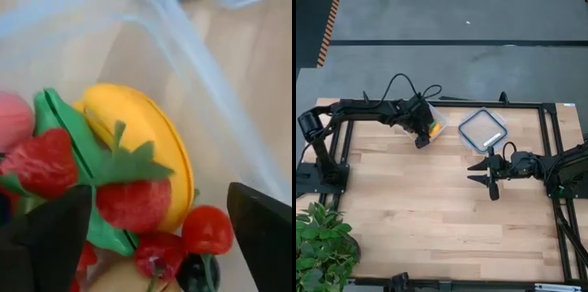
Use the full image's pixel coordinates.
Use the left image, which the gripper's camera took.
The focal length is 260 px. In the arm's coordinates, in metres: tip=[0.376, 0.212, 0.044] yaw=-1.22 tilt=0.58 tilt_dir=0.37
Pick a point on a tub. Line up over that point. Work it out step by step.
Tub: pixel (233, 97)
Where the gripper would land: (160, 196)
Error right in the image ≈ 0.050 m
Error up in the image ≈ 0.065 m
Image right, in the arm's axes = (cos(yaw), sin(yaw)) = (cos(-1.22), sin(-1.22)) = (0.344, -0.939)
Image up, in the arm's axes = (-sin(yaw), cos(yaw)) = (0.939, 0.344)
Move = error right · image right + error up · image up = 0.050 · (0.344, -0.939) + 0.065 · (0.939, 0.344) = (0.078, -0.025) m
Goal = tip + move = (0.376, 0.212) + (0.078, -0.025) = (0.454, 0.187) m
Distance to move = √(0.078² + (-0.025)²) = 0.082 m
Lined up before the move (within 0.02 m)? 0.082 ≥ 0.02, so no
